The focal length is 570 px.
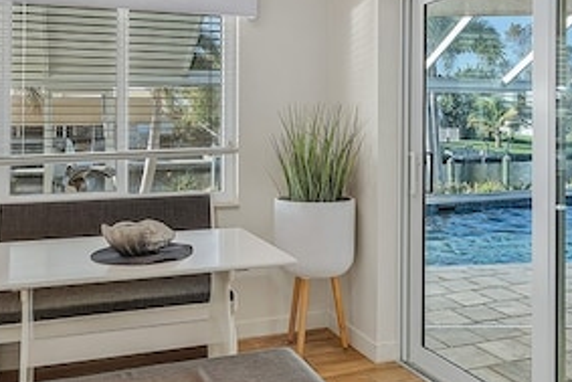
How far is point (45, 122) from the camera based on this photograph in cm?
312

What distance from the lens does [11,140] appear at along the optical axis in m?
3.06

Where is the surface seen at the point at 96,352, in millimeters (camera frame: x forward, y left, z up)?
(2342, 773, -644)

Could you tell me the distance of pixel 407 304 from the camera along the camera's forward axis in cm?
328

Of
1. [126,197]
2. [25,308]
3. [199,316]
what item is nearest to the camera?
[25,308]

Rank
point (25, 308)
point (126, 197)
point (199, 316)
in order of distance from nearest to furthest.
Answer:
point (25, 308)
point (199, 316)
point (126, 197)

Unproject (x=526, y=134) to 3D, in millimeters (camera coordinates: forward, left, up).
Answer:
(2455, -1010, 248)

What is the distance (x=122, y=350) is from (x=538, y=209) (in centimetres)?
179

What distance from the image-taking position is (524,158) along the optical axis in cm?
249

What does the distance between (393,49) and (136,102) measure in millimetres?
1500

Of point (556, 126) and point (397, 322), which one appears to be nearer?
point (556, 126)

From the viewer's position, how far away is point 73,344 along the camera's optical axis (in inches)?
90.5

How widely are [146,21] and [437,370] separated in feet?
8.22

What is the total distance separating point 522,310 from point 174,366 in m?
1.54

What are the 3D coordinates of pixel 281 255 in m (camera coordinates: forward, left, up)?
(2.26, 0.02, -0.24)

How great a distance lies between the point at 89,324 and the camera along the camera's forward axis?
2363 millimetres

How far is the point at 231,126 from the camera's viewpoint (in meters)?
3.50

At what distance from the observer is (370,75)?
125 inches

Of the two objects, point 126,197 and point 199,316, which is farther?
point 126,197

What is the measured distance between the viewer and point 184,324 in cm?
251

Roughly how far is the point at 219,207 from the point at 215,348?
1.12 meters

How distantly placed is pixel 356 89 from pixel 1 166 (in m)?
2.03

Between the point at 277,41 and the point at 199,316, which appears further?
the point at 277,41
